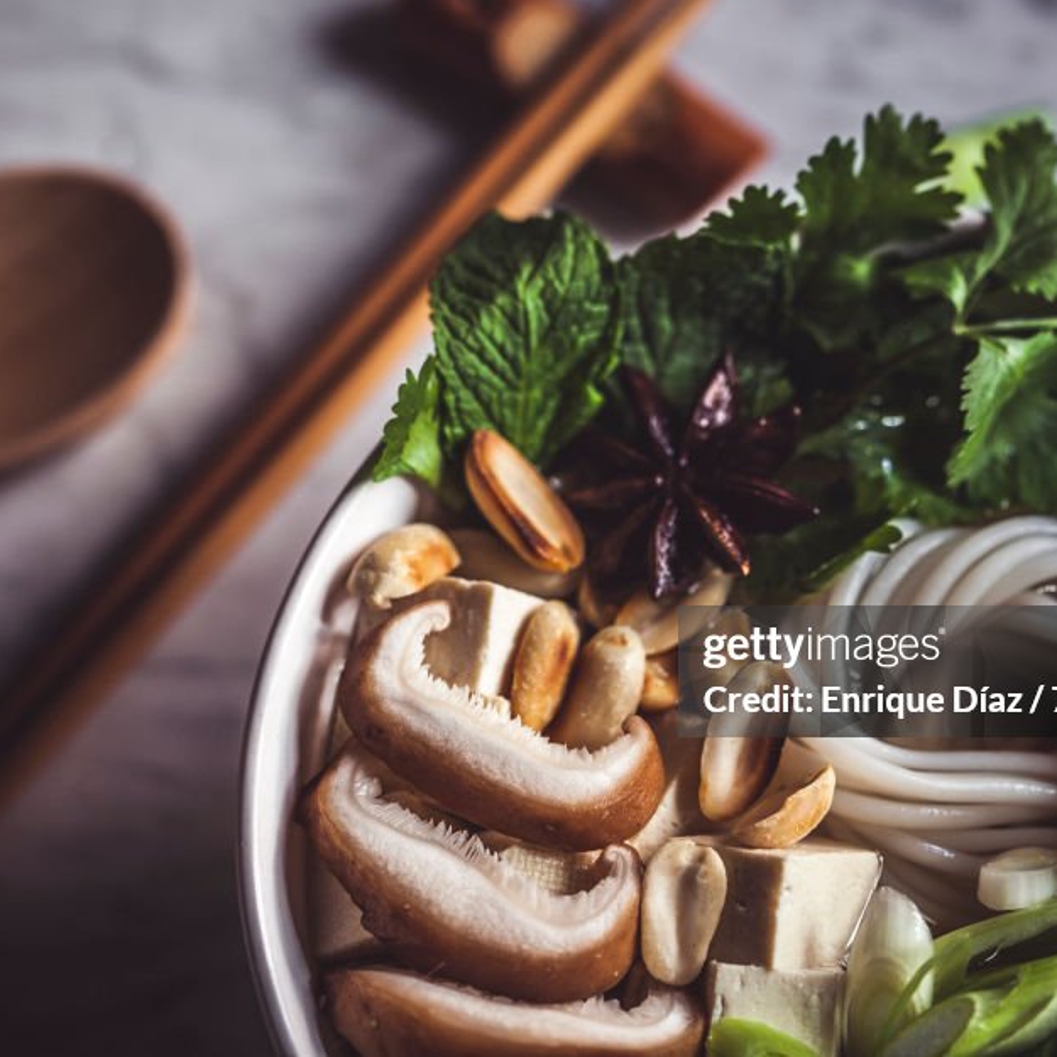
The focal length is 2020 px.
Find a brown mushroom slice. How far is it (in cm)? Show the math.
Position in the image: (469, 897)
Edges: (303, 817), (626, 969)
Size in pixels = √((626 − 303)² + (969 − 817)²) = 357 px
True size ≈ 3.9 cm
Depth = focal length × true size / size in pixels = 2020 × 3.9 / 357 = 22.1 cm
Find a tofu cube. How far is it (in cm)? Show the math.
Position in the image: (794, 903)
Edges: (714, 937), (880, 866)
Size in pixels = √((880 − 714)² + (937 − 866)²) = 181 px
True size ≈ 2.0 cm
Depth = focal length × true size / size in pixels = 2020 × 2.0 / 181 = 22.3 cm
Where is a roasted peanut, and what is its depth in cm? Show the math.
Position in the image: (521, 504)
Edges: (474, 433), (574, 569)
Size in pixels = √((574 − 474)² + (569 − 433)²) = 169 px
True size ≈ 2.0 cm
Depth = focal length × true size / size in pixels = 2020 × 2.0 / 169 = 23.9 cm
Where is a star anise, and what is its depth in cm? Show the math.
Position in the image: (684, 486)
Edges: (589, 548), (797, 411)
Size in pixels = √((797 − 589)² + (548 − 411)²) = 249 px
True size ≈ 3.2 cm
Depth = focal length × true size / size in pixels = 2020 × 3.2 / 249 = 26.0 cm
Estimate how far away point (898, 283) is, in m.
0.26
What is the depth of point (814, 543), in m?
0.26
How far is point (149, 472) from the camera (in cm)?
34.1
